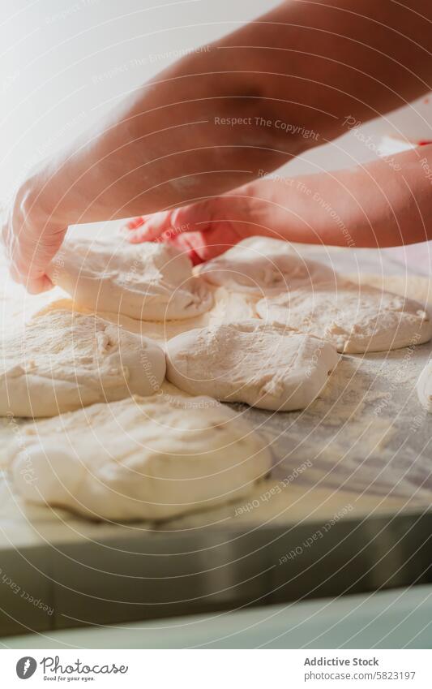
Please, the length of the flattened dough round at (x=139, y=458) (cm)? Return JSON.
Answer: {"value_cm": 20.0}
